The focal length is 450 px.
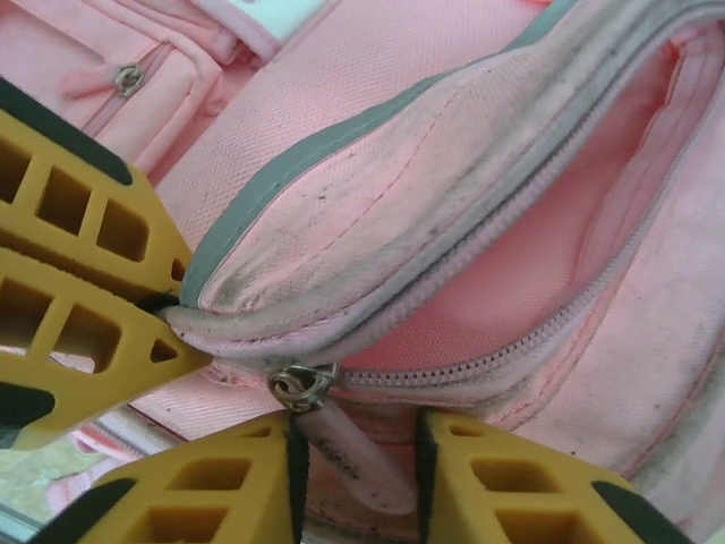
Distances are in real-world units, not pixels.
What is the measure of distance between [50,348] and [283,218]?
45 millimetres

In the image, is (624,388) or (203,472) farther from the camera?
(624,388)

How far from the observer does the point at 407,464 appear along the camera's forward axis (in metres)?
0.09

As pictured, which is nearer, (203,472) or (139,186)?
(203,472)

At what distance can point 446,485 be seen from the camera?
0.06m

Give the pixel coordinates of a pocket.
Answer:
[532, 273]

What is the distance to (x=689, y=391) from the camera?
0.315 ft

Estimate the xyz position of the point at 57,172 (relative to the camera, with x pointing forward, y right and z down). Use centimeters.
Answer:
(8.0, -5.5, -1.8)

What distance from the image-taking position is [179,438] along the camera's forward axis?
11.6 centimetres

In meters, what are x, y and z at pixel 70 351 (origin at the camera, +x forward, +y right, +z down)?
(0.083, -0.054, 0.015)

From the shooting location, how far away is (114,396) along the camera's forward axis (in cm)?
7.9

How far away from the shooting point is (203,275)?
8.9 centimetres

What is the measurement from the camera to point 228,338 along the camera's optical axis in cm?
7.9

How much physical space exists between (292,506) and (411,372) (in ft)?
0.10

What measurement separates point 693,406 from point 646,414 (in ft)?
0.04

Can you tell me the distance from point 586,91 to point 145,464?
0.10 meters

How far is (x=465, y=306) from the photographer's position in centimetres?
9.0
